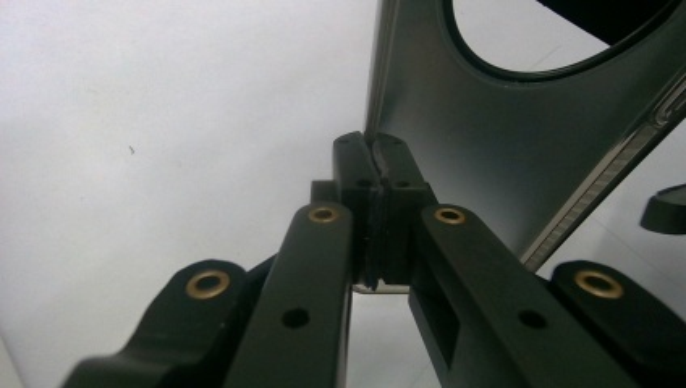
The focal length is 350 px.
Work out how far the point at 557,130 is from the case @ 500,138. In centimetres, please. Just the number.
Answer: 1.9
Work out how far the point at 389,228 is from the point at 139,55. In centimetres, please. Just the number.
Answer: 26.5
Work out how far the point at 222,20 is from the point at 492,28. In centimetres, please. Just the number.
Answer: 27.5
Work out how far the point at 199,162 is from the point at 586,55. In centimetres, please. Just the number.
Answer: 41.2
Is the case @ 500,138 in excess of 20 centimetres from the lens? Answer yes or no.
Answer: No
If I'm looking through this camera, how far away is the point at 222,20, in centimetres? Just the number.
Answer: 30.1
